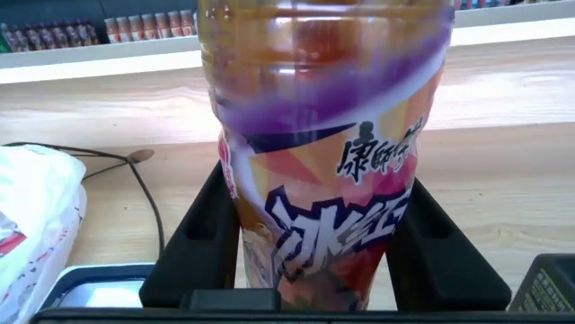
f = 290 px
Operator: From the camera, how far is the surface at (x=510, y=155)? I need it in centimeters. Round it.
Robot: 41 centimeters.
Operator: For my depth test, please say which of the scanner at (x=99, y=288) and the bottle at (x=328, y=154) is the farther object.
Robot: The scanner sits farther back.
Operator: Depth comparison between the shopping bag at (x=37, y=224) and the surface at (x=291, y=198): which is farther?
Robot: the shopping bag at (x=37, y=224)
Operator: Work out how far the surface at (x=188, y=151) is from the camera's viewpoint. I need it in centimeters. Round it.
Robot: I'd estimate 50 centimeters.
Operator: which one closer to camera, the surface at (x=33, y=113) or the surface at (x=394, y=155)?
Robot: The surface at (x=394, y=155) is nearer the lens.
Operator: I'd like to know the distance between the surface at (x=510, y=155) and the scanner at (x=99, y=288). I need it in centimeters. Round it.
Robot: It's about 50 centimeters.
